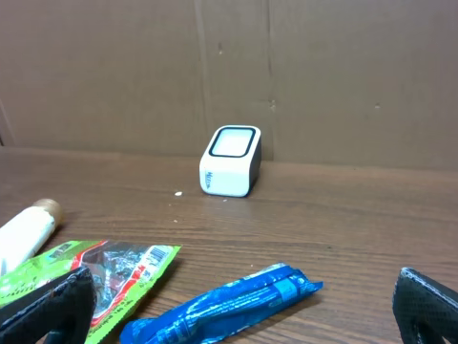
Q1. If a tag for the gripper must sit beside it facing away from the white tube, should it go on the gripper's right or left side?
A) right
B) left
A1. A)

Q2. Which should a helper touch first if told to work through the objects from left to right in this photo, the white tube or the blue wrapper?
A) the white tube
B) the blue wrapper
A2. A)

Q3. Which edge of the photo, right or left, is the green snack bag at 127,266 nearer to?
A) right
B) left
A3. B)

Q4. Suppose the wrist-camera picture is spun 180 degrees. Of the white tube or the blue wrapper, which ends up closer to the image's top?
A) the white tube
B) the blue wrapper
A4. B)

Q5. Once the photo is flipped top to bottom, which side of the frame holds the green snack bag at 127,266, right or left?
A) left
B) right
A5. A)

